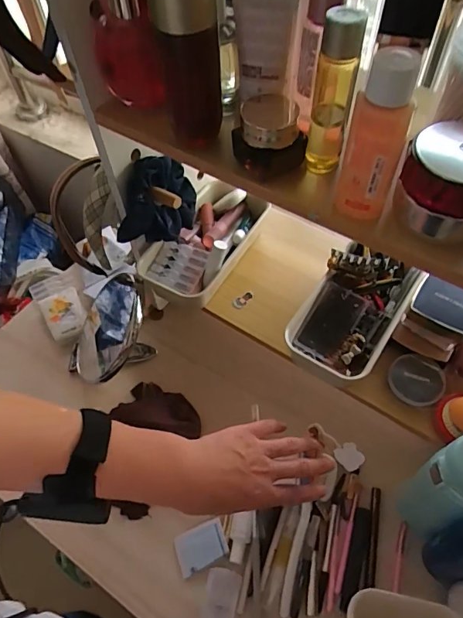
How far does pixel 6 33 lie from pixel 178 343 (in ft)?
1.353

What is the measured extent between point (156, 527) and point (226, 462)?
0.184 metres

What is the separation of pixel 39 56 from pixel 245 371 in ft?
1.422

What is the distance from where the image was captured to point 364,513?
0.498 m

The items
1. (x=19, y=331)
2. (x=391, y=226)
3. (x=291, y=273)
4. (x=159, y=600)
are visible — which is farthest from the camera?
(x=19, y=331)

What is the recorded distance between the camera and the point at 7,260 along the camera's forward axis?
84.0 cm

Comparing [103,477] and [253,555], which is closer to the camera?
[103,477]

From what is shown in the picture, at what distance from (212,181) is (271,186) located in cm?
28.1

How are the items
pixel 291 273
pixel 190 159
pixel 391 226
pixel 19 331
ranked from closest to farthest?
pixel 391 226 → pixel 190 159 → pixel 291 273 → pixel 19 331

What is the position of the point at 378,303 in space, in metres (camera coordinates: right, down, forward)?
(0.181, -0.007, 0.528)

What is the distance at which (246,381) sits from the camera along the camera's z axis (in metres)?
0.626

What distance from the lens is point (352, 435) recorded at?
1.887ft

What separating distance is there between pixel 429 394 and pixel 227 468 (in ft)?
0.802

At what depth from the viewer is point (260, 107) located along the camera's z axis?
35.4 cm

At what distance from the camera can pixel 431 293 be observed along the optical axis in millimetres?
491

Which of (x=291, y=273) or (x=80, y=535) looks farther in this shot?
(x=291, y=273)

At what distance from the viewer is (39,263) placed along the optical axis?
0.909 m

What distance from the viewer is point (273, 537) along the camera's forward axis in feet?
1.574

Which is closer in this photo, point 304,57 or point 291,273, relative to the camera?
point 304,57

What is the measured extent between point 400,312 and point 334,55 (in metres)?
0.295

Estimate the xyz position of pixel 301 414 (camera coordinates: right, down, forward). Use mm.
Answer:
(99, 150, 610)

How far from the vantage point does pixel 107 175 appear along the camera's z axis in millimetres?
491

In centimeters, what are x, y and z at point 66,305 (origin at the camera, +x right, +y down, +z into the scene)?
(-24.0, -0.4, 63.9)
